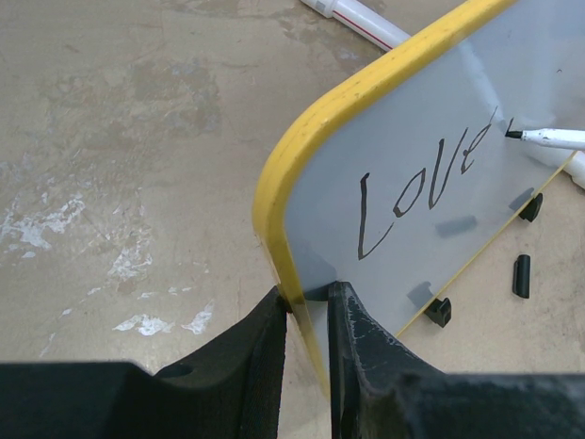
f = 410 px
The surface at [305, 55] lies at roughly 41.0 cm from the camera.
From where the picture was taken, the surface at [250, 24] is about 41.1 cm away.
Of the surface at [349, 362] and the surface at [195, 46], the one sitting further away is the surface at [195, 46].
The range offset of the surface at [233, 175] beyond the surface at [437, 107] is 25.4 cm.
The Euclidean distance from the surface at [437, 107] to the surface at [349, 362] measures 7.4 cm.
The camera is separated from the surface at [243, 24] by 41.1 cm.
